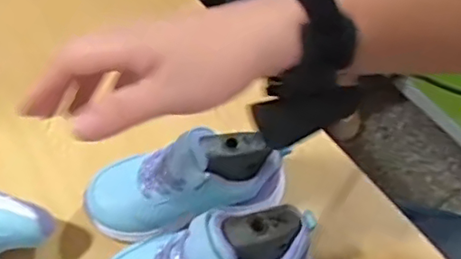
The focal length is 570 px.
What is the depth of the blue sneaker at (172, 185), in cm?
47.5
